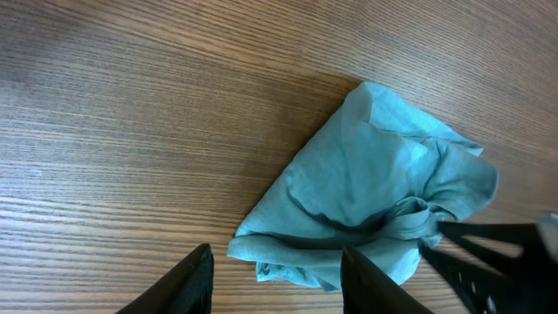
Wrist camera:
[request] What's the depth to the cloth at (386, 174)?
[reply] Approximately 217 mm.
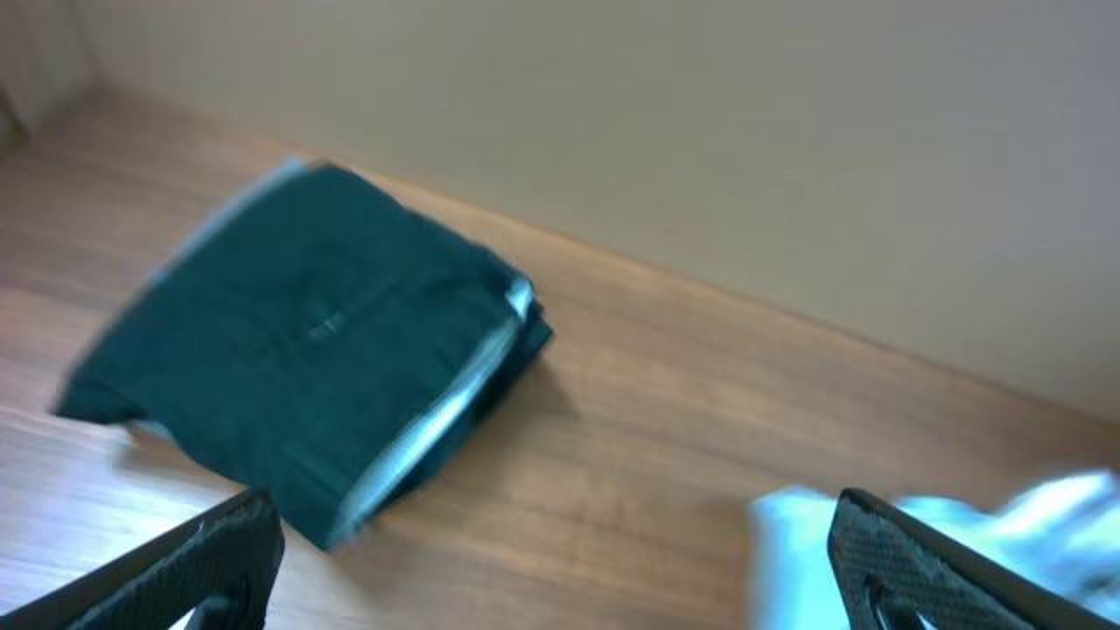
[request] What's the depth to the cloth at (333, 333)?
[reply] Approximately 397 mm.
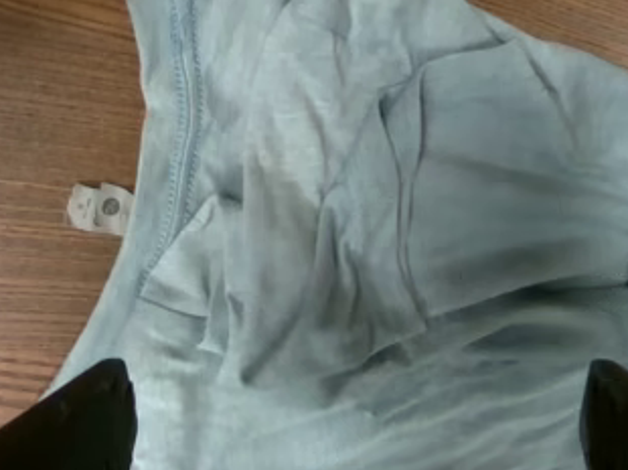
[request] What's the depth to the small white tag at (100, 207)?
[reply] Approximately 236 mm.
